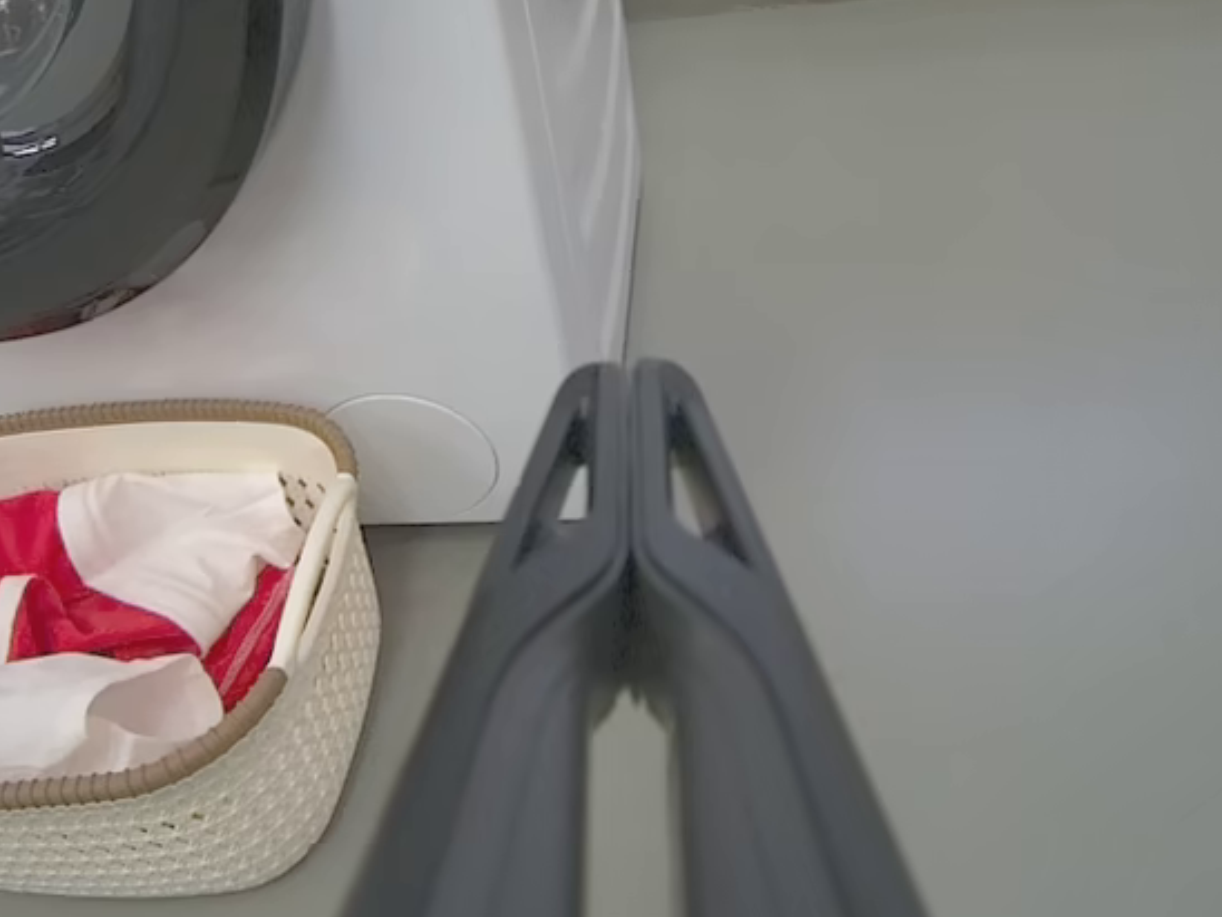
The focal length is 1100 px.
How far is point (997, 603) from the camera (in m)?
0.62
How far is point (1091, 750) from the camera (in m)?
0.54
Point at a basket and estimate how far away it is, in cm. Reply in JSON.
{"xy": [192, 824], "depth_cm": 48.4}
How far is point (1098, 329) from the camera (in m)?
0.79
